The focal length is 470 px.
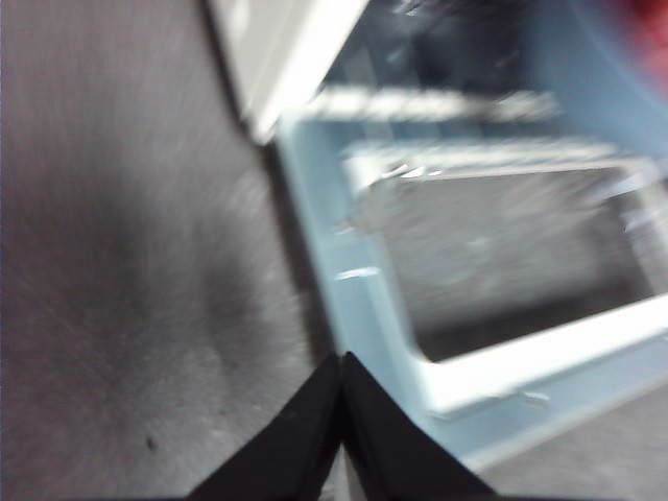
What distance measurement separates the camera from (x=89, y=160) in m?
0.212

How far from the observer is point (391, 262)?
0.855 ft

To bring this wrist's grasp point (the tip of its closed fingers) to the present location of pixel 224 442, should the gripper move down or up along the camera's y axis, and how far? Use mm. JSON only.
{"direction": "down", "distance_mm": 48}

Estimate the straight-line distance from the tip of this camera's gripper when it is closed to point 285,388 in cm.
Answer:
9.7

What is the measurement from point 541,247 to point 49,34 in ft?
0.995

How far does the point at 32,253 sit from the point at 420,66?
24.5 cm

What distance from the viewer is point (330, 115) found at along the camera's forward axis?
0.225 metres

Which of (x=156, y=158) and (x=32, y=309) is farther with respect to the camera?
(x=156, y=158)

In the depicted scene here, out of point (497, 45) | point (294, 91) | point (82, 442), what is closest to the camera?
point (82, 442)

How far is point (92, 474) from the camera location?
0.171 meters

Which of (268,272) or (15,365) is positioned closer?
(15,365)

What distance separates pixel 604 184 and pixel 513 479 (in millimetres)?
244

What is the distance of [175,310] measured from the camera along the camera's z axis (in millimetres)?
204

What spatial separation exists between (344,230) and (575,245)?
20.2 cm

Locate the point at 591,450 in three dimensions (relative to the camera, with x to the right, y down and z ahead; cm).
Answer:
(14.2, 11.4, 27.1)

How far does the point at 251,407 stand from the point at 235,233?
8.1 centimetres

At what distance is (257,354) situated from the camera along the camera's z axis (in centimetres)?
21.1

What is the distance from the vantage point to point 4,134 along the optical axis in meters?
0.202

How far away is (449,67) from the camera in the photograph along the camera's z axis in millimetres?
323

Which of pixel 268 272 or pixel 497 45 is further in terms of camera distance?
pixel 497 45

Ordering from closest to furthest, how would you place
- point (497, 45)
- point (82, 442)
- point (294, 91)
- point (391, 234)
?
1. point (82, 442)
2. point (294, 91)
3. point (391, 234)
4. point (497, 45)

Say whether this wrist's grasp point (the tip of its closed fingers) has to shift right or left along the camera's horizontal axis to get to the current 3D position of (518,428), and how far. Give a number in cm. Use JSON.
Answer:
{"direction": "right", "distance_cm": 7.5}

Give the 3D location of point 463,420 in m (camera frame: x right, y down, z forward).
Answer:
(0.051, 0.070, 0.198)

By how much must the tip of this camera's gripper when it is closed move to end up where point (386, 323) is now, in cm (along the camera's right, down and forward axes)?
(1.8, 0.1, 7.6)

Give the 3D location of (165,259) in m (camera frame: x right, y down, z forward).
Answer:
(-0.078, 0.004, 0.210)

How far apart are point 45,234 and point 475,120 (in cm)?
22.8

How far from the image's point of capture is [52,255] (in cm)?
19.2
